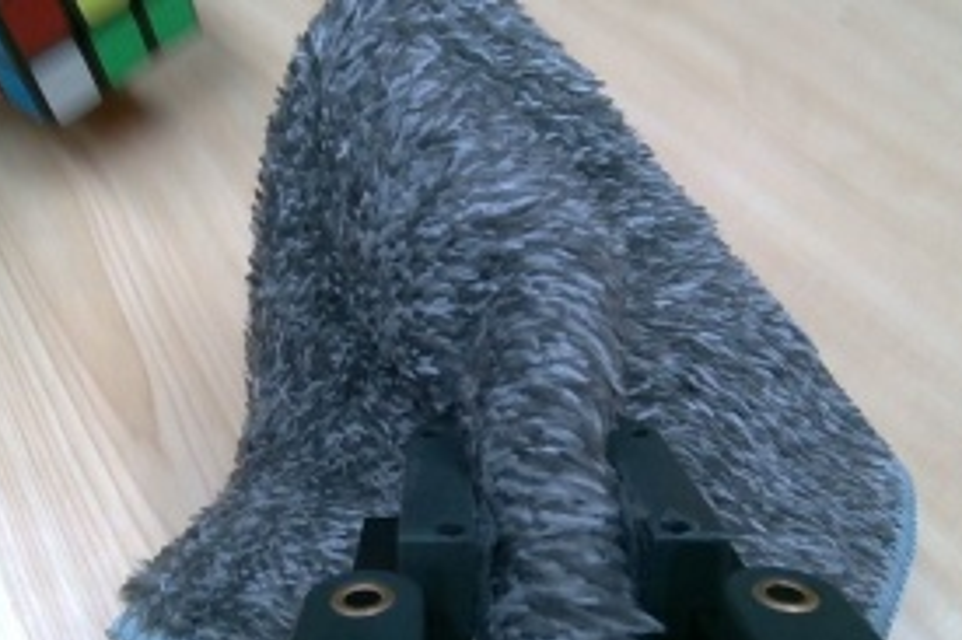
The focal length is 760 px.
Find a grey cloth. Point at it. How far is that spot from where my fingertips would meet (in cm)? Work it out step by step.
Where the fingertips would meet: at (527, 477), depth ≈ 11.2 cm
Grey cloth: at (550, 330), depth ≈ 9.5 cm
Ahead = object depth - fingertip depth = 9.5 - 11.2 = -1.7 cm
Right of the fingertips ≈ 0.2 cm
Down from the fingertips ≈ -2.0 cm
Straight-line distance = √(ahead² + right² + down²) = √((-1.7)² + 0.2² + (-2.0)²) = 2.6 cm
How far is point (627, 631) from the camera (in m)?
0.079
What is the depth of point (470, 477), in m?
0.089
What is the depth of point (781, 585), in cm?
7.1
